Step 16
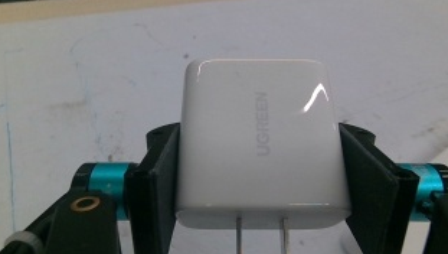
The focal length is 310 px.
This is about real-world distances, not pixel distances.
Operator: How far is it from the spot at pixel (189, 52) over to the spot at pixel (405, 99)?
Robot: Just about 20.3 cm.
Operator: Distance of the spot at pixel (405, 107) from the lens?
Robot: The depth is 27.4 cm.
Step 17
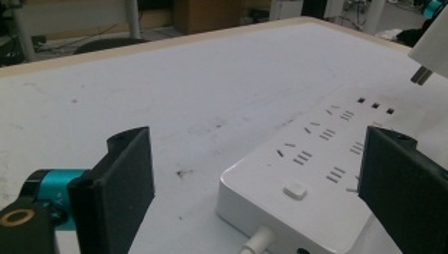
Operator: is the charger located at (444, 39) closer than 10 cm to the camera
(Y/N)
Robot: N.
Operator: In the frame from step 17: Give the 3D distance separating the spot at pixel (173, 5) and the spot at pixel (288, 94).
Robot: Around 272.0 cm, point to point.
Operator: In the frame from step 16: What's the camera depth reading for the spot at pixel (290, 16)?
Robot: 36.6 cm.
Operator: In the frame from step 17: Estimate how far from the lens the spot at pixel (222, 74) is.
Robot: That's 40.5 cm.
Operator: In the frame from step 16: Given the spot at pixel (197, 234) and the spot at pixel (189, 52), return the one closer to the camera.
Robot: The spot at pixel (197, 234) is the nearer one.
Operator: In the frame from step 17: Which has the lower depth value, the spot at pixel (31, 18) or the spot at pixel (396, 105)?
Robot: Closer: the spot at pixel (396, 105)
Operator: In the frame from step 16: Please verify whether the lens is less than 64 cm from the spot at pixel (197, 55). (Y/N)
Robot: Y.
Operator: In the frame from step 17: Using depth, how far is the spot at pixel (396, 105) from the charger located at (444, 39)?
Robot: I'd say 7.3 cm.
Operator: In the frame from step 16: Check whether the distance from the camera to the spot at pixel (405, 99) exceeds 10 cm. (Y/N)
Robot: Y.
